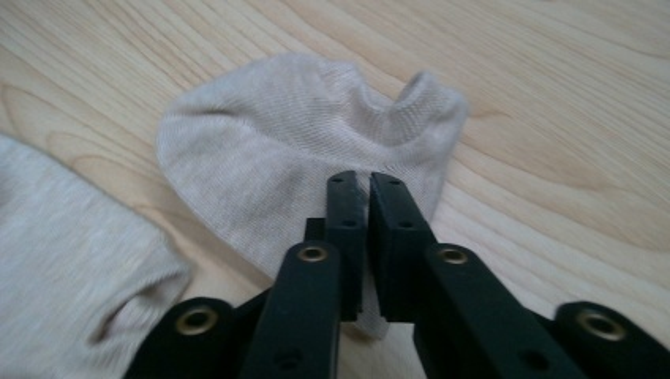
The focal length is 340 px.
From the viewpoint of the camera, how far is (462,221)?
4.81 inches

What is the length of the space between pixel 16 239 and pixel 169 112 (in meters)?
0.059

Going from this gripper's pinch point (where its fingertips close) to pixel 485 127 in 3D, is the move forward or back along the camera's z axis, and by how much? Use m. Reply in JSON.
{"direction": "forward", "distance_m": 0.031}

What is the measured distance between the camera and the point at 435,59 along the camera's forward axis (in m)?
0.158

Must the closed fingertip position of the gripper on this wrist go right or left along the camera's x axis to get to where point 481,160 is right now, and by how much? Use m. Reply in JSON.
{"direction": "right", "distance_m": 0.049}

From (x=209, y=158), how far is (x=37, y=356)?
0.218 feet

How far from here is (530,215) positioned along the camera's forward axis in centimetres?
12.6

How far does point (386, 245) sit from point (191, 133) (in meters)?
0.071

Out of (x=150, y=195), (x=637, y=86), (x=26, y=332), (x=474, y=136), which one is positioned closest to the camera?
(x=26, y=332)

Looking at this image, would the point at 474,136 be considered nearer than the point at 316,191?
No

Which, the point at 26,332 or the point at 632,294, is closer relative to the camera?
the point at 26,332

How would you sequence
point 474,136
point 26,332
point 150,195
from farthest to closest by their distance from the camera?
point 474,136 → point 150,195 → point 26,332

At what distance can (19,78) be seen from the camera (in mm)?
132

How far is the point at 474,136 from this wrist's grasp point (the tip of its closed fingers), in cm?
6.3

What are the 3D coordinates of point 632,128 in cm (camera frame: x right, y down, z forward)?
(13.2, -2.7, 15.1)

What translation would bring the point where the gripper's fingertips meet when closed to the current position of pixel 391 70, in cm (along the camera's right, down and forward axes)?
(1.6, -5.9, 4.0)

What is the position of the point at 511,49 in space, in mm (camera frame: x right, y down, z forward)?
(86, -68, 167)

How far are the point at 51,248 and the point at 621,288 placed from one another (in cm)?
18.5

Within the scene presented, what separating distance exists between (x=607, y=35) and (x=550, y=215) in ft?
0.402

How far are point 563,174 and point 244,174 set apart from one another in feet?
0.405

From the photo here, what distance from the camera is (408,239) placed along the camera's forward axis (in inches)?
2.85

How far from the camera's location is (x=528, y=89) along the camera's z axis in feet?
0.511

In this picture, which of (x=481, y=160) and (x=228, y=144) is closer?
(x=228, y=144)

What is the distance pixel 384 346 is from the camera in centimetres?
10.1

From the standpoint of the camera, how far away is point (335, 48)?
0.155 metres

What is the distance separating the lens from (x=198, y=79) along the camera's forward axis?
0.140 m

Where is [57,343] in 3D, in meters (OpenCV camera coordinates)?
(-0.072, 0.040, 0.089)
